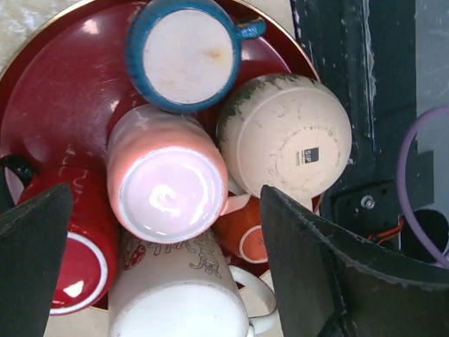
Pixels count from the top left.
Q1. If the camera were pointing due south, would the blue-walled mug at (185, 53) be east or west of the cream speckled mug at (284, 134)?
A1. East

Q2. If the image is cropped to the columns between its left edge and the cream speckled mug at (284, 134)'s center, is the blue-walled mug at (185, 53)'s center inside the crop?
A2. Yes

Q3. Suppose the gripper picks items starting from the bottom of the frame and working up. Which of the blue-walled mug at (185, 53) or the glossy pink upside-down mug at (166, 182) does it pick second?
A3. The blue-walled mug

